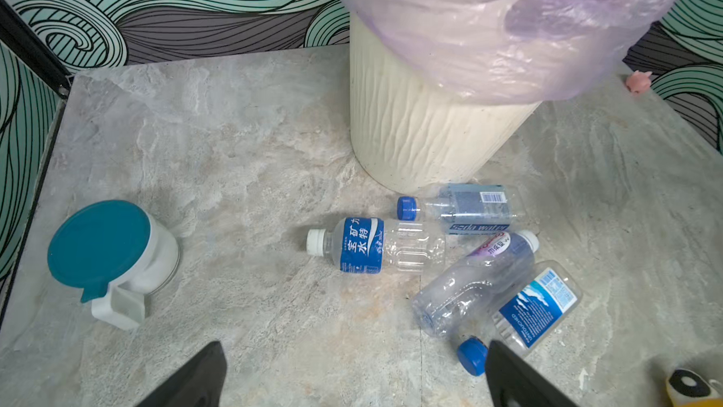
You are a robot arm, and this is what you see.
[request] Would advancing the gripper 5 inches along its pointing direction carry the fingertips beyond the point level with the blue-capped bottle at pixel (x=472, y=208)? True or false?
[reply] false
[request] In this image, would the blue label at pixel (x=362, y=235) be right or left of the blue-capped bottle?
[reply] left
